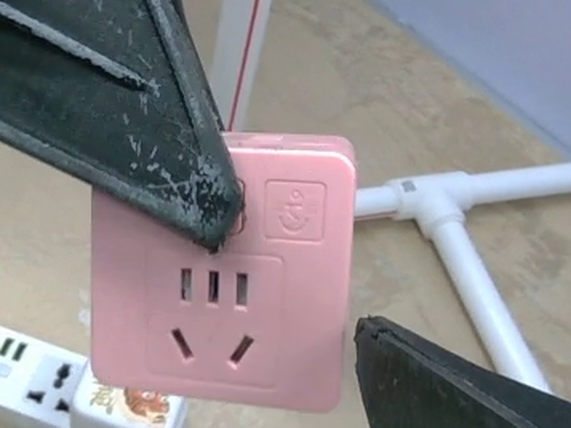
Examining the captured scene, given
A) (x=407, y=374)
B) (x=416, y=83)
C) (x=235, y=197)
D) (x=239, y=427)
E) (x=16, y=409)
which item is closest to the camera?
(x=407, y=374)

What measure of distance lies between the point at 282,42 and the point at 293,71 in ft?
0.144

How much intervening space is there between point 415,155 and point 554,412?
1.833 feet

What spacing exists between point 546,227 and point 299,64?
263 mm

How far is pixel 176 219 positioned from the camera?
5.60 inches

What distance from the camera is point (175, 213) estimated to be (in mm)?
142

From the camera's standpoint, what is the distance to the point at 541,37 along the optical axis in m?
0.683

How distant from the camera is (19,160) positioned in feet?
1.800

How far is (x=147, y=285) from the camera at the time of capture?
0.155 meters

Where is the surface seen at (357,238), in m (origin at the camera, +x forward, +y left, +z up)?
(0.571, -0.054, -0.020)

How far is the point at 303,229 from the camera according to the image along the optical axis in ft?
0.496

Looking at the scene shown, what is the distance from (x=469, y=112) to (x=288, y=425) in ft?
1.213

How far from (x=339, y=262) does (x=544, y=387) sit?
0.390 metres

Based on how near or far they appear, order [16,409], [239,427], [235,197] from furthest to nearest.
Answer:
[239,427]
[16,409]
[235,197]

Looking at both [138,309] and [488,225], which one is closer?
[138,309]

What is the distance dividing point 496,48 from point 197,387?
25.04 inches

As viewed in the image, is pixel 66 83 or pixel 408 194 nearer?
pixel 66 83

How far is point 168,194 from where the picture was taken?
0.142 meters

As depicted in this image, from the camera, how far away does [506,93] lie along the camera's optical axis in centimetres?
72.7

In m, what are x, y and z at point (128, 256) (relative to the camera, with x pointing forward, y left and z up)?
(0.154, 0.035, -0.010)

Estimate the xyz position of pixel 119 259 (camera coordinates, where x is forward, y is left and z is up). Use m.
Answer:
(0.154, 0.038, -0.010)

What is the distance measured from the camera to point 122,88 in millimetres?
140

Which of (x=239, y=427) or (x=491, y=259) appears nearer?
(x=239, y=427)
